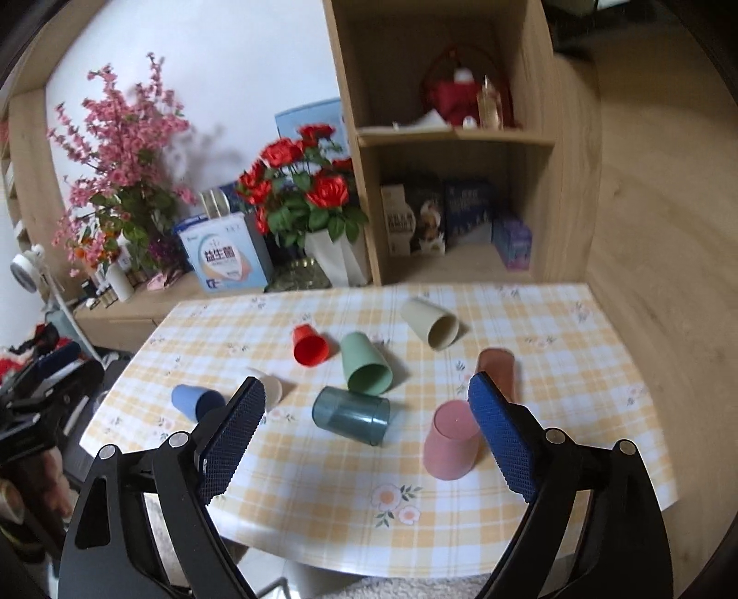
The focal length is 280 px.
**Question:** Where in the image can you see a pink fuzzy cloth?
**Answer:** Pink fuzzy cloth not visible

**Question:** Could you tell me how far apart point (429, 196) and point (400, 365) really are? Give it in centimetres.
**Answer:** About 48.1 centimeters

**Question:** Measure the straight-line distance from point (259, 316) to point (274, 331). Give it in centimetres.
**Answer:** About 8.7 centimeters

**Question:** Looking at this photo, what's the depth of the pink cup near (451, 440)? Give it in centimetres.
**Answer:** About 25.1 centimeters

